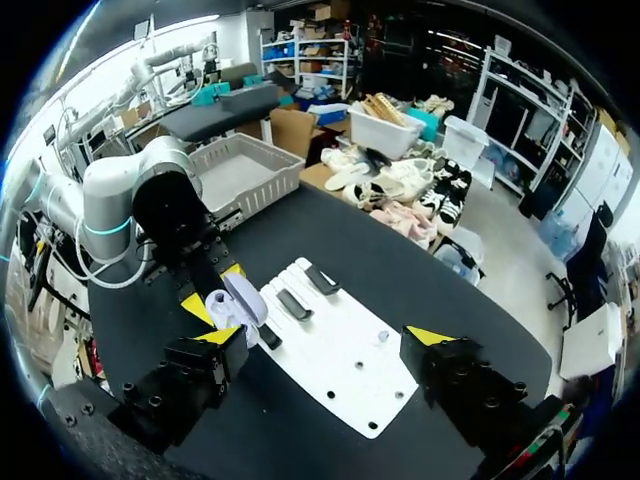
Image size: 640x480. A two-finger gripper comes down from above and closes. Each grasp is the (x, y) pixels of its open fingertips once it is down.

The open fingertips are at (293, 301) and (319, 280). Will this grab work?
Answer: No

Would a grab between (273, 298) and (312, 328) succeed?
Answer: Yes

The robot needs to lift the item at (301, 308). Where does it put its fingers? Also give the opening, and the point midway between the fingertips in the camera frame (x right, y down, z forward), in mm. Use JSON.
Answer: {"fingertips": [[286, 318], [304, 300]], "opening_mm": 41, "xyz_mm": [-45, 91, 316]}

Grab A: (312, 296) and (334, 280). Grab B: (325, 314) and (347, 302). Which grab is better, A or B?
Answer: A

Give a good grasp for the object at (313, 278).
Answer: [[312, 293], [330, 276]]

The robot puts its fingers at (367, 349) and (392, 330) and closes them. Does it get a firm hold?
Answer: Yes

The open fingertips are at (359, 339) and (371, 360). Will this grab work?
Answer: No

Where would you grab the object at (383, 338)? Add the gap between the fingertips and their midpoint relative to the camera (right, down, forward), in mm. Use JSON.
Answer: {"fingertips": [[372, 329], [387, 348]], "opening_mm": 37, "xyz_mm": [83, 132, 290]}

